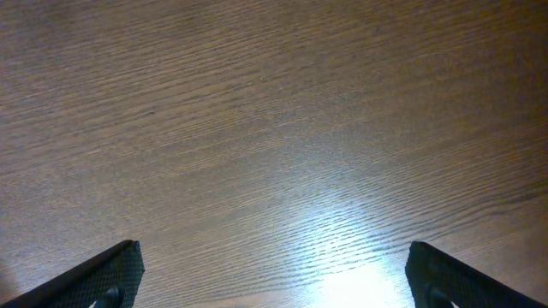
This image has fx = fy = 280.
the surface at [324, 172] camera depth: 228mm
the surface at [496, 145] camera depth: 248mm
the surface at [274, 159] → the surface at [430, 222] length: 162mm
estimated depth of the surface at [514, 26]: 224mm
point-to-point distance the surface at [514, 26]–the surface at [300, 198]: 223mm
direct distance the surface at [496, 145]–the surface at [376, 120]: 121mm
